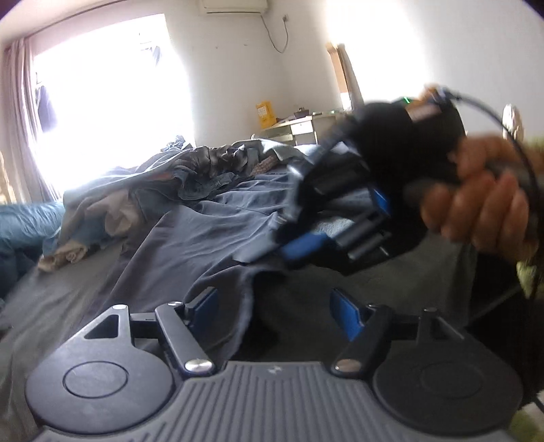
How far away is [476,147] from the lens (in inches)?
4.46

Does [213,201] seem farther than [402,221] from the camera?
Yes

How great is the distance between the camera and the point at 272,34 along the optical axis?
2279 millimetres

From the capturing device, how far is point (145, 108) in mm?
2304

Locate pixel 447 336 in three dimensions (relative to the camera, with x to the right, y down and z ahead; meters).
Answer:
(0.062, 0.037, 0.069)

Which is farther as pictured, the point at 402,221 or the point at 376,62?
the point at 376,62

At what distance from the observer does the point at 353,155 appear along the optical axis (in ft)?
0.490

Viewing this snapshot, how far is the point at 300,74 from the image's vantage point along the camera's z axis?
230.6 centimetres

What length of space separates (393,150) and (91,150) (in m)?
2.893

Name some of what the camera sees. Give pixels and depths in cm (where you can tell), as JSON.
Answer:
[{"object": "dark blue-grey garment", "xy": [204, 231], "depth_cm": 38.1}, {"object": "desk", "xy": [299, 126], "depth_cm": 209.4}, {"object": "grey fleece blanket", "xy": [68, 289], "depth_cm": 34.8}, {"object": "bright window", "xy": [109, 95]}]

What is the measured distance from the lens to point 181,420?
41mm

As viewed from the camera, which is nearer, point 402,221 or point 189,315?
point 189,315

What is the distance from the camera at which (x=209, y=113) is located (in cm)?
226.0

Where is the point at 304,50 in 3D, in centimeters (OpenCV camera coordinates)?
(32.2, -186.8, 210.4)

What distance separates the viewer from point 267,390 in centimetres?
5.3

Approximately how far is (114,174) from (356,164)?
72.8cm

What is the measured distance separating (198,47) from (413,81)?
2.066 metres

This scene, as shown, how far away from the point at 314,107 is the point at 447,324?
8.820ft
